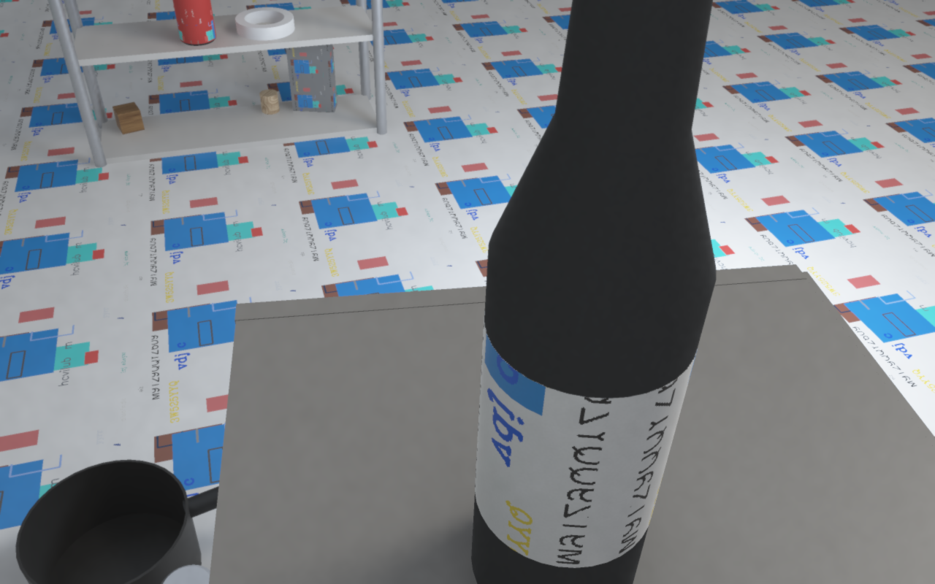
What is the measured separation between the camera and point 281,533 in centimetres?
31.0

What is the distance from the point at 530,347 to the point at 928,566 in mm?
204

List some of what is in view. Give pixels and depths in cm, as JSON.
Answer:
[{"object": "pot", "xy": [112, 527], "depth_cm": 96.9}]

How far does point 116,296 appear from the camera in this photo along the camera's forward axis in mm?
1304

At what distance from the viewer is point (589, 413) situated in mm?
214

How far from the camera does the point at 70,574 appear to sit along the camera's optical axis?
36.23 inches

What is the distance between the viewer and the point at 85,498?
0.940 metres

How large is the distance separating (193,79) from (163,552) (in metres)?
1.294

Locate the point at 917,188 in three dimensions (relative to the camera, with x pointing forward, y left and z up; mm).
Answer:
(1635, -889, 204)

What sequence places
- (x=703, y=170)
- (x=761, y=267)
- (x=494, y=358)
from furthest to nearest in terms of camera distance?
(x=703, y=170) > (x=761, y=267) > (x=494, y=358)

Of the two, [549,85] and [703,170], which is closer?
[703,170]

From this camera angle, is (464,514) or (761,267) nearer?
(464,514)

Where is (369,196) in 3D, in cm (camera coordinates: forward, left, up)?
(155.4, 18.3, 17.9)

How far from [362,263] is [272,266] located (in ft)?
0.487

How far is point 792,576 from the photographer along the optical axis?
0.992 ft

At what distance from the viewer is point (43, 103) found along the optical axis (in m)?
1.813

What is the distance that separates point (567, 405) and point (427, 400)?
0.159m

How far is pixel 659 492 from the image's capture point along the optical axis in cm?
33.0
